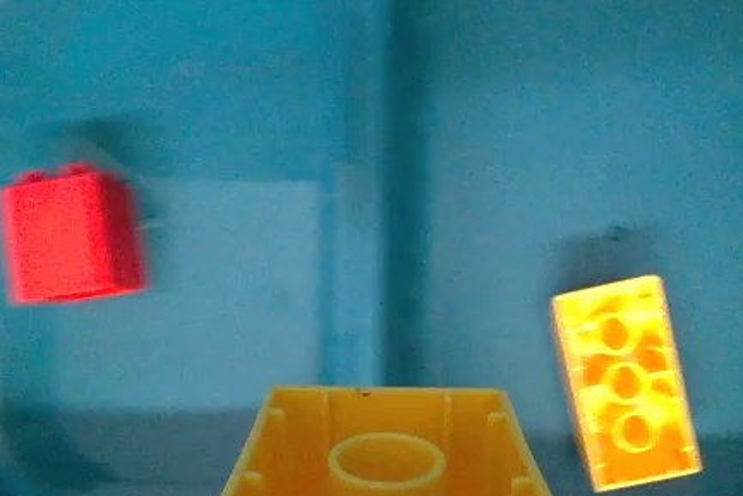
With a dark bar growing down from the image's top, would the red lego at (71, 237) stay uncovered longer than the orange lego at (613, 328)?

No

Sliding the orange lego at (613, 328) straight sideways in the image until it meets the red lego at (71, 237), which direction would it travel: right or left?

Left

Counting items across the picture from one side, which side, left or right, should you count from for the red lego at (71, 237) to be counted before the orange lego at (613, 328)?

Left

